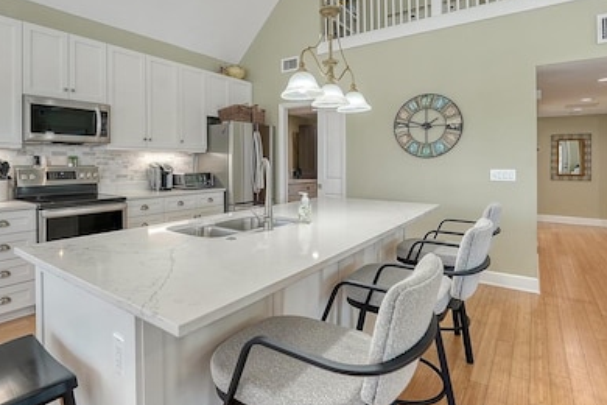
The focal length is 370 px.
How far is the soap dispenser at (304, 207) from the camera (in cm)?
233.0
